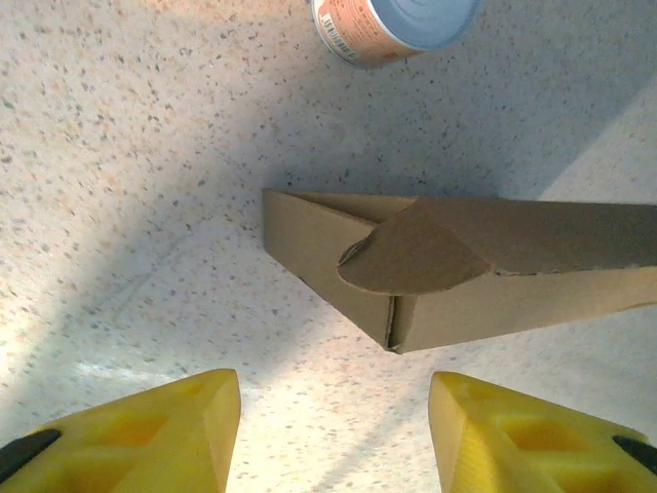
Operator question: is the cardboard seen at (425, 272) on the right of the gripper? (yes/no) yes
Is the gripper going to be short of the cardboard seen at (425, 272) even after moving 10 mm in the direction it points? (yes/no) yes
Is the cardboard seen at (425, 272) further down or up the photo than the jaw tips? up
